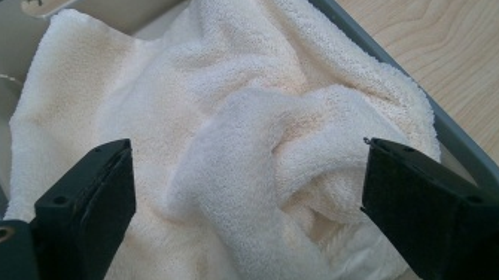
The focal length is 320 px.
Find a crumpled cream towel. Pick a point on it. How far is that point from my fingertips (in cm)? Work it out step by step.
Where the fingertips would meet: pixel (243, 161), depth ≈ 11.4 cm
Crumpled cream towel: pixel (236, 146), depth ≈ 13.5 cm
Ahead = object depth - fingertip depth = 13.5 - 11.4 = 2.1 cm
Right of the fingertips ≈ -0.1 cm
Down from the fingertips ≈ -0.5 cm
Straight-line distance = √(ahead² + right² + down²) = √(2.1² + (-0.1)² + (-0.5)²) = 2.2 cm
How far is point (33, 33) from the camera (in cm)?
21.4
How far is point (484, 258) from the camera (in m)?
0.07
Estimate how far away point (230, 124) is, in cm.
14.3
